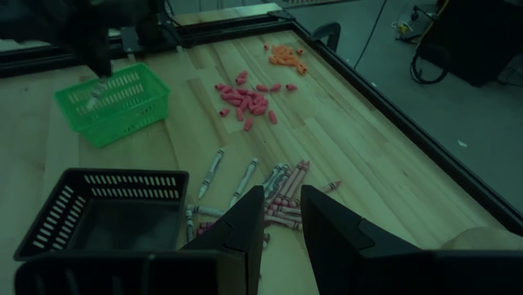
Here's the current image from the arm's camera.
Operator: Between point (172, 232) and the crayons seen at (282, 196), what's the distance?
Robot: Best guess: 15.2 cm.
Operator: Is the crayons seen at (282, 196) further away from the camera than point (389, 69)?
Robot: No
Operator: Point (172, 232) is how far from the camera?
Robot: 33.4 cm, roughly.
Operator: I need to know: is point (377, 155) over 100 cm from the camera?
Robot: No
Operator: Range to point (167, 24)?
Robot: 61.5 cm or so.
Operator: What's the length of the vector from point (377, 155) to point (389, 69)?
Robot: approx 202.0 cm
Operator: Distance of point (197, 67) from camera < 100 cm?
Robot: Yes
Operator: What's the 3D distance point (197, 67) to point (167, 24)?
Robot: Close to 14.2 cm.
